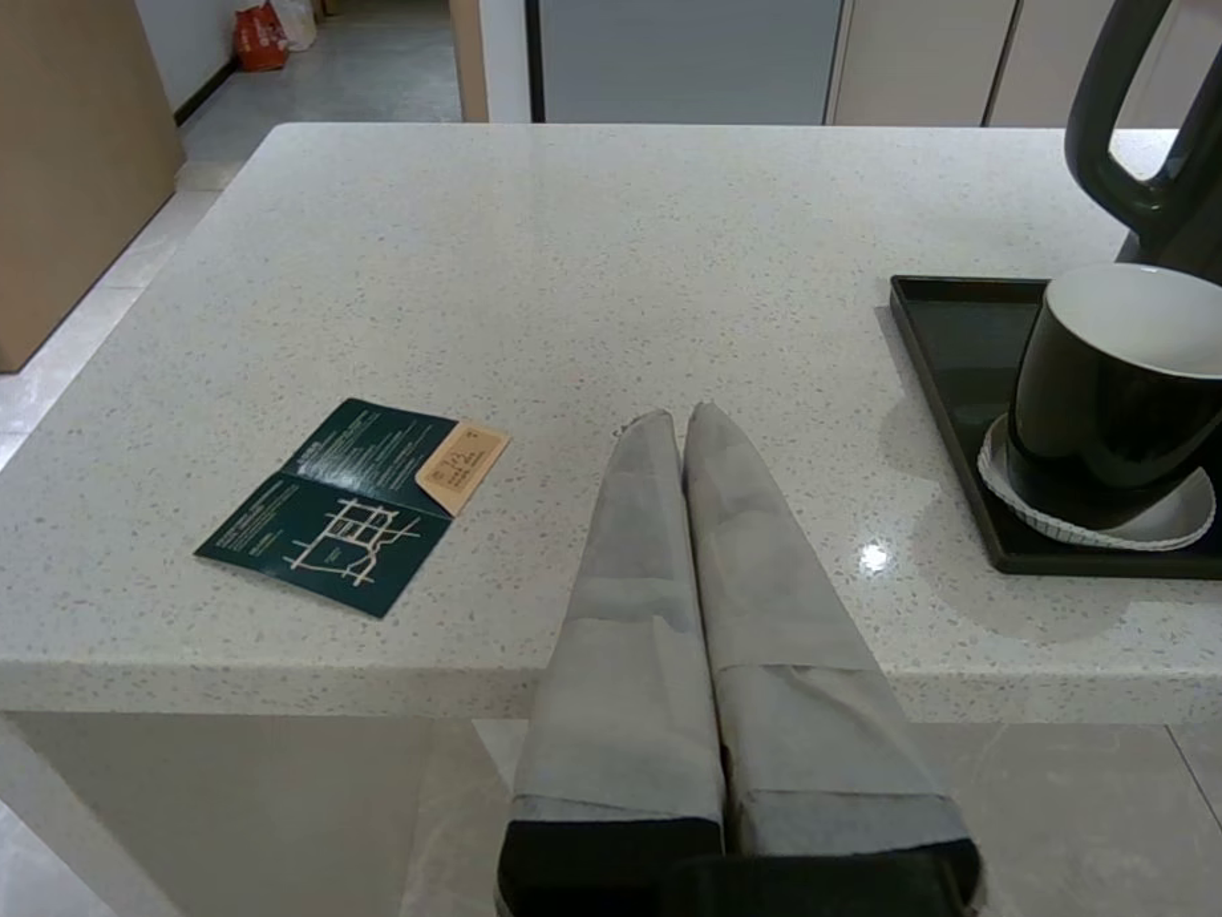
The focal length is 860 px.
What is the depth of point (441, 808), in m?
1.153
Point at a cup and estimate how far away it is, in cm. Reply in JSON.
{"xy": [1092, 429], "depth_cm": 35.6}
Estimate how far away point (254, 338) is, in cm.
51.8
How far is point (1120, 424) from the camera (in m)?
0.347
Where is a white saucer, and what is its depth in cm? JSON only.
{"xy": [1174, 522], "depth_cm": 38.4}
